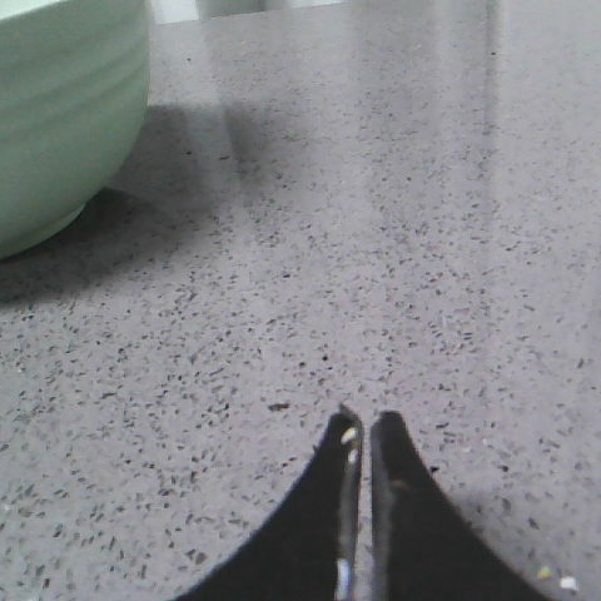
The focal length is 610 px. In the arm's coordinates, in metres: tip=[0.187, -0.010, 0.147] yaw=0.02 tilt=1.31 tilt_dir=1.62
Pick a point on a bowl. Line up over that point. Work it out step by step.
Bowl: pixel (36, 113)
Spot straight below the gripper: (393, 559)
Gap right in the image: about -0.103 m
Gap up in the image: about 0.124 m
Image right, in the arm's axes = (cos(yaw), sin(yaw)) = (cos(0.02), sin(0.02)) = (1.000, 0.020)
Image up, in the arm's axes = (-sin(yaw), cos(yaw)) = (-0.020, 1.000)
Move = gap right * image right + gap up * image up = -0.103 * (1.000, 0.020) + 0.124 * (-0.020, 1.000) = (-0.105, 0.122) m
Goal = tip + move = (0.187, -0.010) + (-0.105, 0.122) = (0.082, 0.112) m
Length of the move = sqrt((-0.105)^2 + 0.122^2) = 0.161 m
Lined up before the move (within 0.02 m)? 0.161 >= 0.02, so no
